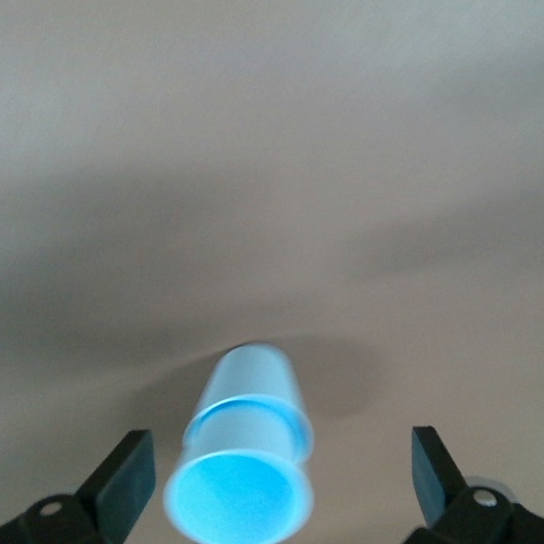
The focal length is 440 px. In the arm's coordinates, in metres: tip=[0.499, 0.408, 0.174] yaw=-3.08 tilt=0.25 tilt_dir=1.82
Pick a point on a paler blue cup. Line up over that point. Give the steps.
Paler blue cup: at (227, 507)
Going straight down, the gripper lands at: (285, 268)
Offset right in the picture ≈ -0.035 m
Offset up in the picture ≈ -0.091 m
Picture right, in the arm's axes = (cos(yaw), sin(yaw)) = (cos(-3.08), sin(-3.08)) = (-0.998, -0.062)
Picture up, in the arm's axes = (-sin(yaw), cos(yaw)) = (0.062, -0.998)
Move = offset right · picture right + offset up · picture up = -0.035 · (-0.998, -0.062) + (-0.091) · (0.062, -0.998) = (0.029, 0.093) m
Goal = tip + move = (0.499, 0.408) + (0.029, 0.093) = (0.528, 0.501) m
Length of the move = √(0.029² + 0.093²) = 0.097 m
Lined up before the move (within 0.02 m)? 0.097 ≥ 0.02, so no
